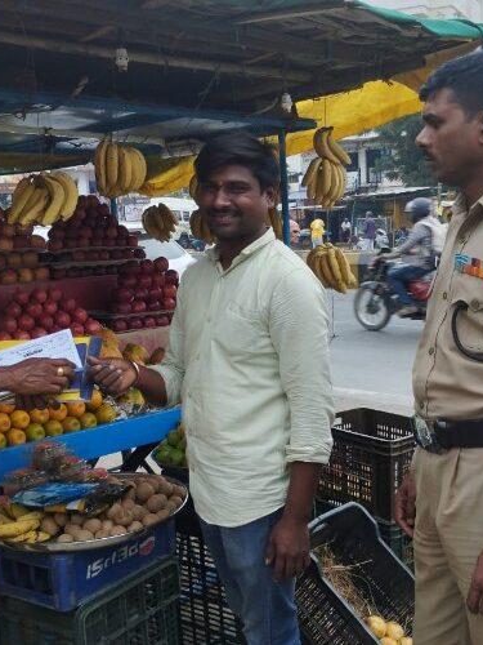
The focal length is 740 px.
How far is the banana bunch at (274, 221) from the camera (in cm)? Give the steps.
Edge pixels: (273, 206), (280, 240)
Real span ≈ 22.9 cm
Span in the image = sqrt((280 - 273)^2 + (240 - 206)^2) = 35 px
Distance = focal length * real span / span in the image = 740 * 22.9 / 35 = 484.2 cm
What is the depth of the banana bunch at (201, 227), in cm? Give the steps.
Edge pixels: (193, 210), (209, 244)
Real span ≈ 24.7 cm
Span in the image = sqrt((209 - 193)^2 + (244 - 210)^2) = 38 px
Distance = focal length * real span / span in the image = 740 * 24.7 / 38 = 481.0 cm
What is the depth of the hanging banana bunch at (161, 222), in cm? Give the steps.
Edge pixels: (161, 203), (161, 241)
Real span ≈ 29.2 cm
Span in the image = 241 - 203 = 38 px
Distance = focal length * real span / span in the image = 740 * 29.2 / 38 = 568.6 cm
